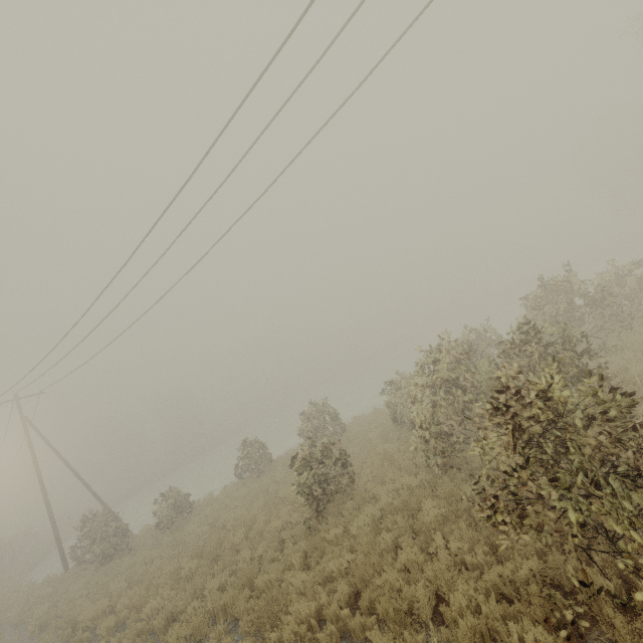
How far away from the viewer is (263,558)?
33.2 feet

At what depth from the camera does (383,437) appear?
51.1ft

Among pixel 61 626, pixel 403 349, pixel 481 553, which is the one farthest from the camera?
pixel 403 349

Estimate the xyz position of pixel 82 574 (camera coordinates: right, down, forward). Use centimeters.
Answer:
(-1290, 1366, 1738)

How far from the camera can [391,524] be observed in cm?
851

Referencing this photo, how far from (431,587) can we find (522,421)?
358cm

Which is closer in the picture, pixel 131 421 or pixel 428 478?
pixel 428 478

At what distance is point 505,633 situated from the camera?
4723mm

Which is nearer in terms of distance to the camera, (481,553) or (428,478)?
(481,553)

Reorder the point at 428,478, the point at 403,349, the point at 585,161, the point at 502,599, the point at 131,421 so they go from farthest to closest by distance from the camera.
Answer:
1. the point at 131,421
2. the point at 403,349
3. the point at 585,161
4. the point at 428,478
5. the point at 502,599

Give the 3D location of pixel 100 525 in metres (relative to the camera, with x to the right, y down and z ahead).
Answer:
(-13.40, 12.42, 19.53)

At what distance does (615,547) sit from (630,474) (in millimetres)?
1080

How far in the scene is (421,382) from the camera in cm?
1054

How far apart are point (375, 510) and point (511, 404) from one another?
20.1 ft

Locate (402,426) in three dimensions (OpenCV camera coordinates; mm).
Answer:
(3770, 4893, 14984)

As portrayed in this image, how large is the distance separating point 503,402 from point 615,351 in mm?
10427

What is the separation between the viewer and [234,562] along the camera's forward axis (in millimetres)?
10859

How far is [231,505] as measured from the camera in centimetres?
1647

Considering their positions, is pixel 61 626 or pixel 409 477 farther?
pixel 61 626
